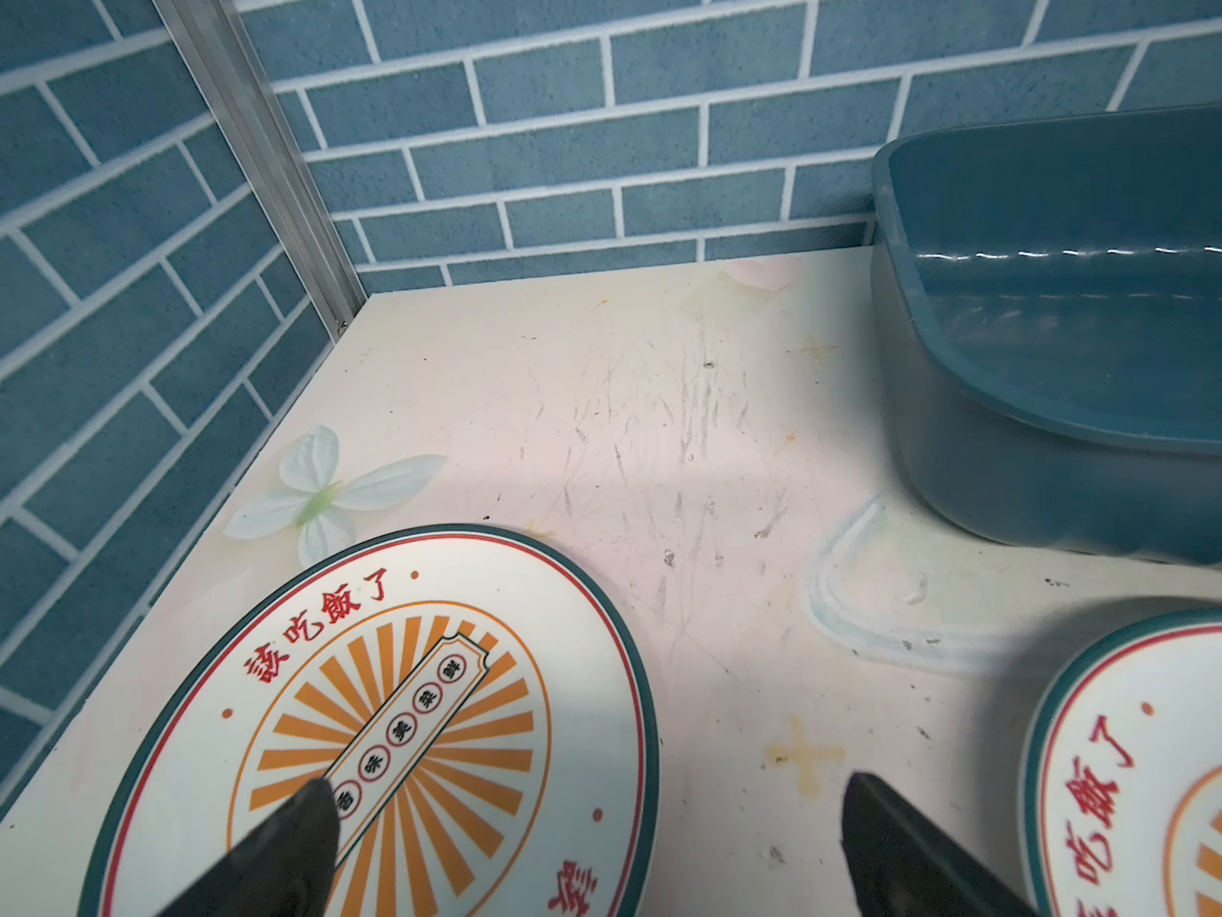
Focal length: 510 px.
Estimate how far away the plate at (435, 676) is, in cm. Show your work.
Physical span ≈ 18.5 cm
Edge pixels: (156, 720), (654, 720)
Span in pixels = 654 - 156 = 498 px
Depth = focal length · physical span / span in pixels = 510 · 18.5 / 498 = 18.9 cm
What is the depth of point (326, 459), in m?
0.306
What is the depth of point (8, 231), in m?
0.258
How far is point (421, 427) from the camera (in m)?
0.312
